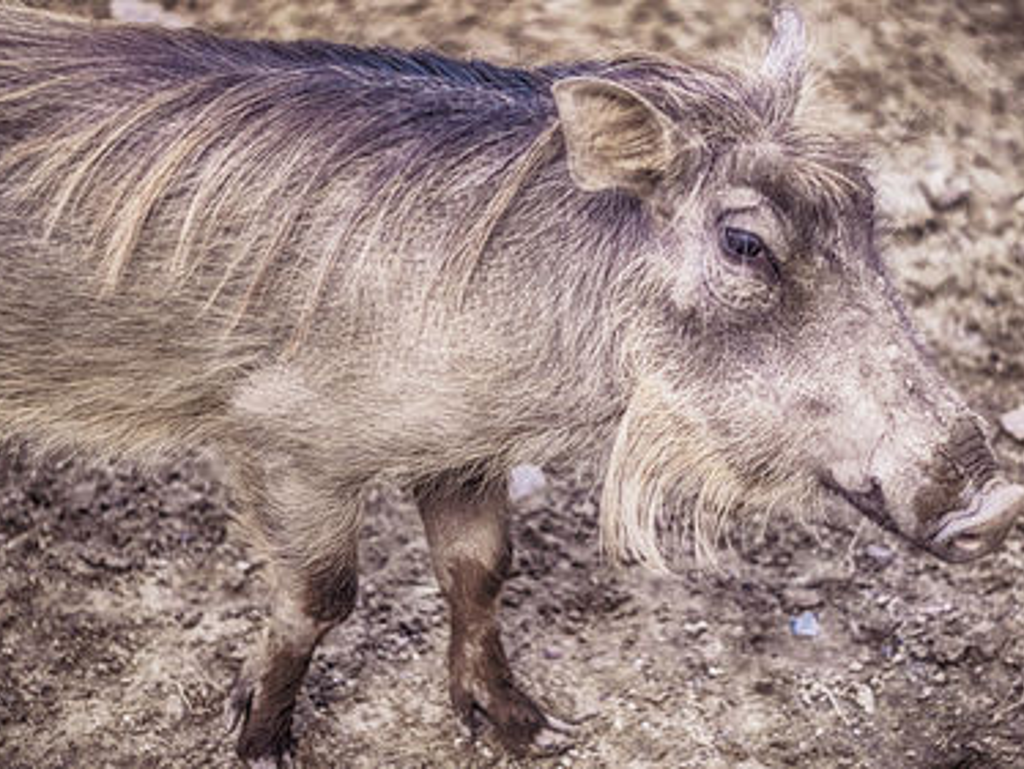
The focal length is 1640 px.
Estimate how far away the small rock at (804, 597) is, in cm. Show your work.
Edges: (782, 595), (823, 599)
Actual size ≈ 9.6 cm
Size in the image = √((823 − 782)² + (599 − 595)²) = 41 px
Depth = focal length × actual size ÷ size in the image = 1640 × 9.6 ÷ 41 = 384.0 cm
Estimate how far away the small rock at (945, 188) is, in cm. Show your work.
Edges: (922, 190), (971, 190)
Actual size ≈ 14.1 cm
Size in the image = 971 − 922 = 49 px
Depth = focal length × actual size ÷ size in the image = 1640 × 14.1 ÷ 49 = 471.9 cm
